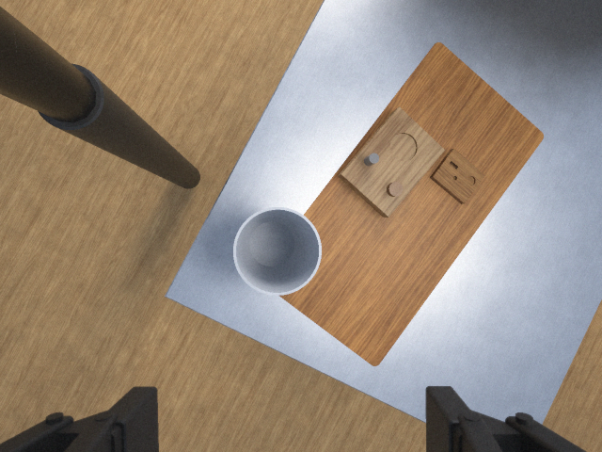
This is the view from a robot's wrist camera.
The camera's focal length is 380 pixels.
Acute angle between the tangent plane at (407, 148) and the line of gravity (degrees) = 90
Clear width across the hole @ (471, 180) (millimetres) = 14
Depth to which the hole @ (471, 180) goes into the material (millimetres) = 4
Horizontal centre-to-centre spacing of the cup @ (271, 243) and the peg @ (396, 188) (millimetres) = 196
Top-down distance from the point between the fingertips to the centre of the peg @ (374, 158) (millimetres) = 223
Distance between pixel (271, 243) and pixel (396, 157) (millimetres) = 226
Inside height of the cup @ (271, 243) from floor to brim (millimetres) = 136
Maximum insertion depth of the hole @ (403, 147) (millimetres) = 5
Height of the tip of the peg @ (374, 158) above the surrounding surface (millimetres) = 26
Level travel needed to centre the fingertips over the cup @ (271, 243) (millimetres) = 41
